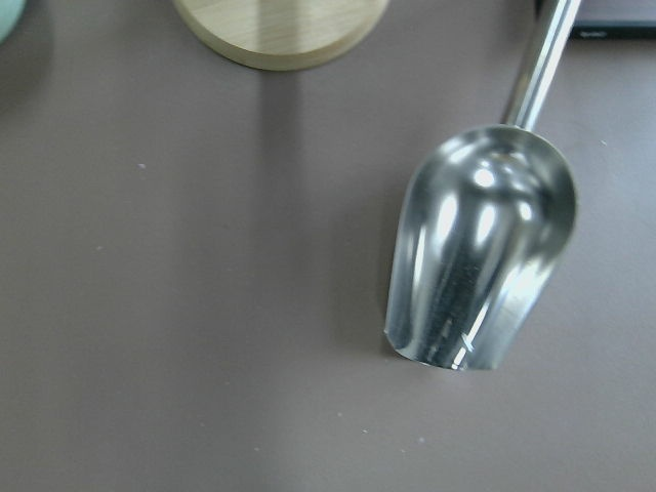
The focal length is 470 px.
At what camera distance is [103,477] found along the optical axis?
0.286 meters

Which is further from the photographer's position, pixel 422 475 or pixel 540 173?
pixel 422 475

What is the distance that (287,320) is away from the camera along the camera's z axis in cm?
29.8

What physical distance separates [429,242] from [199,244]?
14.2 cm

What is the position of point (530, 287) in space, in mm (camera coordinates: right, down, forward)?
(119, 25, 280)

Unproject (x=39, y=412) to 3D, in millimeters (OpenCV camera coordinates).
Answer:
(-176, 102, 286)

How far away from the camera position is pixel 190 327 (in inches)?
11.60

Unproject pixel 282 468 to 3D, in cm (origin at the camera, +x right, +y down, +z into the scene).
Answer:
(-2.9, 13.8, 29.1)

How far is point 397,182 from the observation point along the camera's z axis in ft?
1.011

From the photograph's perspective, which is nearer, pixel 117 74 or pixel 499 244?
pixel 499 244

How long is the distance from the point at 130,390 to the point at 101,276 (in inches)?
2.84

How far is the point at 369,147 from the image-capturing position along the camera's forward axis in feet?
1.014

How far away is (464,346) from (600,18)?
23.5 centimetres

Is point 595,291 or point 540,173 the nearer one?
point 540,173

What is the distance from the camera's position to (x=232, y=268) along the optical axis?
11.76 inches

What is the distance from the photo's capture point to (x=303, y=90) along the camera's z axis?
31.0 centimetres

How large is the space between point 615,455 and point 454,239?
17.8 centimetres

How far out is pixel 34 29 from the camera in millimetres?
303

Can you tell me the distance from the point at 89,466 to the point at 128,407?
0.042 meters

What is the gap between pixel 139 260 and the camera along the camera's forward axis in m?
0.296

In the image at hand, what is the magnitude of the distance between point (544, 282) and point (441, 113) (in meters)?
0.126
